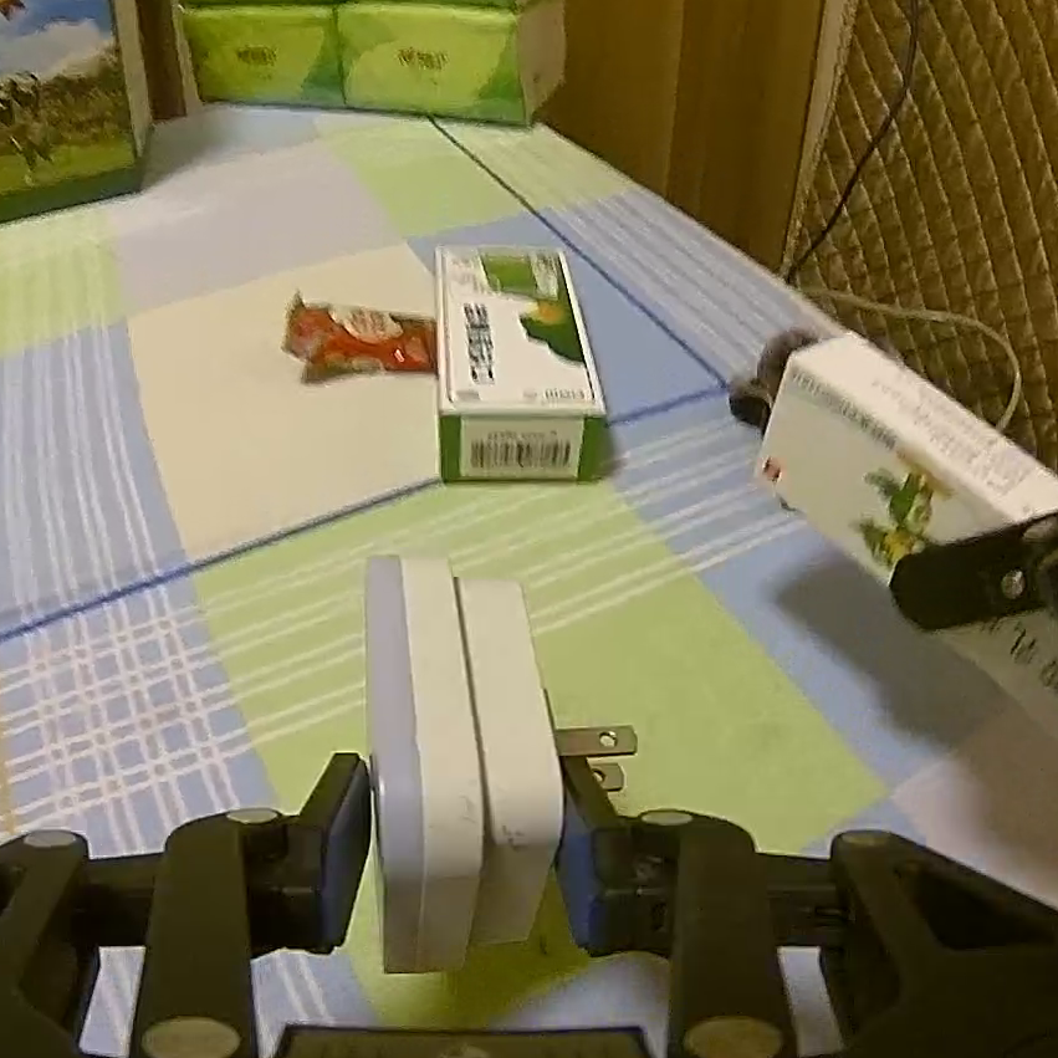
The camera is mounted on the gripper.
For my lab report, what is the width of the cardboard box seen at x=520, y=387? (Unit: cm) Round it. 6 centimeters
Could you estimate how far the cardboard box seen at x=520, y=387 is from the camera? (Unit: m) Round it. 0.31 meters
